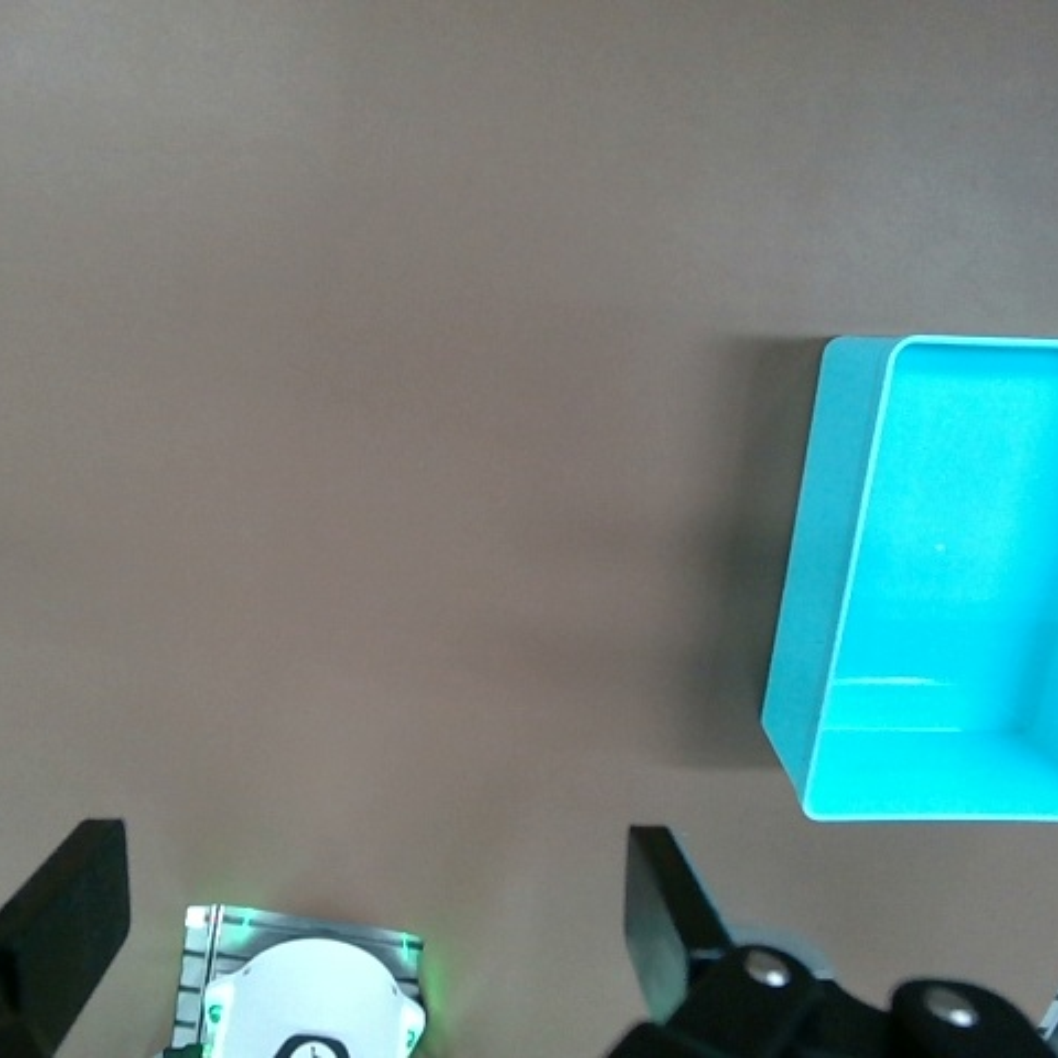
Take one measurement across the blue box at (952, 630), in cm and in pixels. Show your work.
True size ≈ 32.6 cm
Endpoints: (951, 817), (956, 337)
Size in the image = √((956 − 951)² + (817 − 337)²) = 480 px
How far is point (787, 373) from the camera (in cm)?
58.0
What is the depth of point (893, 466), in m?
0.600
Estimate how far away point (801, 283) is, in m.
0.562
